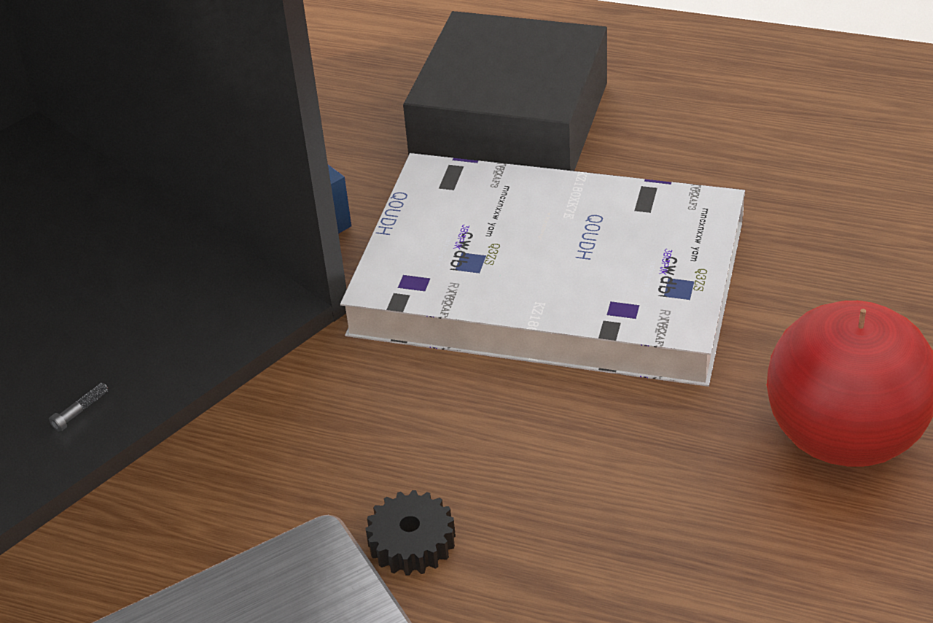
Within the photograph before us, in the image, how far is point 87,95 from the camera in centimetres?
93.8

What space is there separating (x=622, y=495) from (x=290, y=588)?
0.543ft

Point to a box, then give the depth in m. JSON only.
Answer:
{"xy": [508, 91], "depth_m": 0.935}

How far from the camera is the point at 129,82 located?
0.89 metres

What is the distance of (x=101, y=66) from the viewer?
0.90 meters

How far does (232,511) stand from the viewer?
30.13 inches

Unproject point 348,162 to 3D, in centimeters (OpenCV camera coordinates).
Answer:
(-7.3, -9.2, 96.6)

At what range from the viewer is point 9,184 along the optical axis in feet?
3.12

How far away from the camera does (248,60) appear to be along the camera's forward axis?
0.78m

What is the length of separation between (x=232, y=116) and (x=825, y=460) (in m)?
0.35

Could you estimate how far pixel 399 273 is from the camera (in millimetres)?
850

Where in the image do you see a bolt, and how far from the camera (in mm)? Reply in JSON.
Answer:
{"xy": [77, 407], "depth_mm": 798}

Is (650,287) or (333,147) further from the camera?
(333,147)

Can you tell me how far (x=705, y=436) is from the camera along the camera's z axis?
78.2 cm

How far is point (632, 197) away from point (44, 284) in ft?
1.10

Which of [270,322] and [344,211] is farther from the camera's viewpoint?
[344,211]

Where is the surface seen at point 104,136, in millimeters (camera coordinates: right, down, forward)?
(-220, -106, 951)

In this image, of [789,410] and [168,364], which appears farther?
[168,364]

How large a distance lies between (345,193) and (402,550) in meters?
0.25
